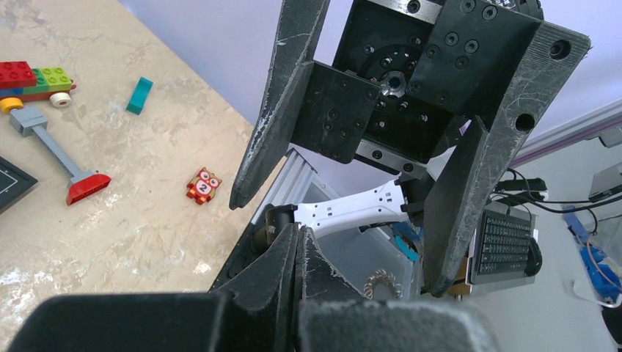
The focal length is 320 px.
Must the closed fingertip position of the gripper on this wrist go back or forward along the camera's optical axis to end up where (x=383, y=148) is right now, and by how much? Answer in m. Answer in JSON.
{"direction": "forward", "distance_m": 0.040}

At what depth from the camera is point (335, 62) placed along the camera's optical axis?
17.8 cm

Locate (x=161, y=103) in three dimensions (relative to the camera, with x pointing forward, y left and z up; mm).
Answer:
(671, 332, 162)

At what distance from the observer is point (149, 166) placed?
0.599 metres

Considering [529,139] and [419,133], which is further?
[529,139]

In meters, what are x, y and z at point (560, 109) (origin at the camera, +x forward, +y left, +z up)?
(0.596, -0.467, 0.132)

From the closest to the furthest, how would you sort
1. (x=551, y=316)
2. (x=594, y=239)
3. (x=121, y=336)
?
(x=121, y=336)
(x=551, y=316)
(x=594, y=239)

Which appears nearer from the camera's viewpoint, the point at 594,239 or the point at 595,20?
the point at 595,20

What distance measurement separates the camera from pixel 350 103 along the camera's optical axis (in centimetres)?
17.0

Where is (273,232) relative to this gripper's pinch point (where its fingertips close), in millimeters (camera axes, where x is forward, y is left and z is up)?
(450, 73, -77)

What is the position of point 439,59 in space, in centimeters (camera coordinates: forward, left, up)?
(15.1, -6.0, 5.8)

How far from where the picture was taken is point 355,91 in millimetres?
166

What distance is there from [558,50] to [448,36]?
4.4 centimetres

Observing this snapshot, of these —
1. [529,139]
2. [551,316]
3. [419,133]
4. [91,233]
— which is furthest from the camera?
[551,316]

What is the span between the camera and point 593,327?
77.12 inches

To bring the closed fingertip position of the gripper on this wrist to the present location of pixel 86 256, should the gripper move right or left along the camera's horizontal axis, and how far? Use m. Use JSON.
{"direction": "left", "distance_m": 0.342}

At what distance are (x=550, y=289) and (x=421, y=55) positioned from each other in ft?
9.230

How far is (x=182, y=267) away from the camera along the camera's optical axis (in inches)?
22.14

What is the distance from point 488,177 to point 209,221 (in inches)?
23.21

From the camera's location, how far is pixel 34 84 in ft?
1.566

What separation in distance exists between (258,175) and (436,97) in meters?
0.099

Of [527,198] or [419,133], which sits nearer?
[419,133]

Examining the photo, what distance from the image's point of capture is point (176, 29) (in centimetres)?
74.8

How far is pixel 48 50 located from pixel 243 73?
372 millimetres

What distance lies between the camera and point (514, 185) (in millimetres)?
1269

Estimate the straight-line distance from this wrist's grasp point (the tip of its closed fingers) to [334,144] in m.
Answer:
0.060

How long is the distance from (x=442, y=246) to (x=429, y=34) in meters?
0.105
